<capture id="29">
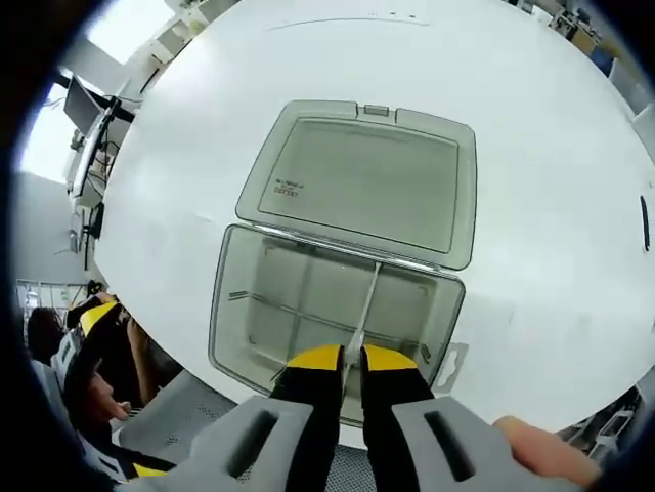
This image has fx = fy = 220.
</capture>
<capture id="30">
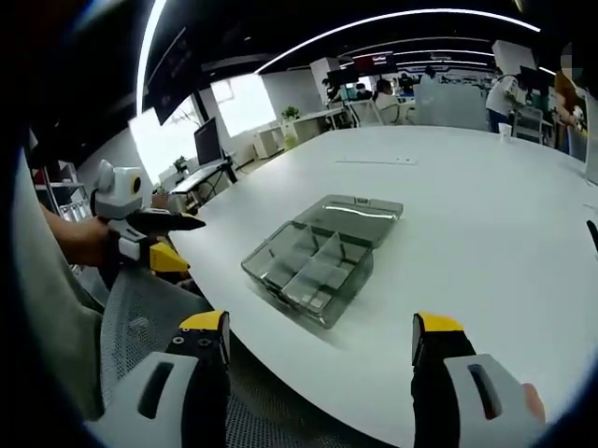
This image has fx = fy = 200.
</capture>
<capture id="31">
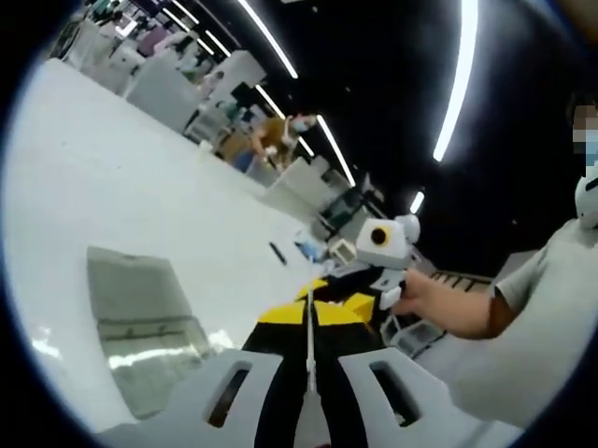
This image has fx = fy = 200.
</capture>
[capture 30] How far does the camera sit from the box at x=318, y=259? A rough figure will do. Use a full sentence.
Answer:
The camera is separated from the box at x=318, y=259 by 25 cm.
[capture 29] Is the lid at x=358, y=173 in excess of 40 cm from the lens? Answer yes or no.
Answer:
No
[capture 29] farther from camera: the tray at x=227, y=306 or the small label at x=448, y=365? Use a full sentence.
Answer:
Of the tray at x=227, y=306 and the small label at x=448, y=365, the more remote from the camera is the tray.
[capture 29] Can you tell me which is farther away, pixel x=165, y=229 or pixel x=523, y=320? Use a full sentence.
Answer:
Given pixel x=165, y=229 and pixel x=523, y=320, the farther one from the lens is pixel x=165, y=229.
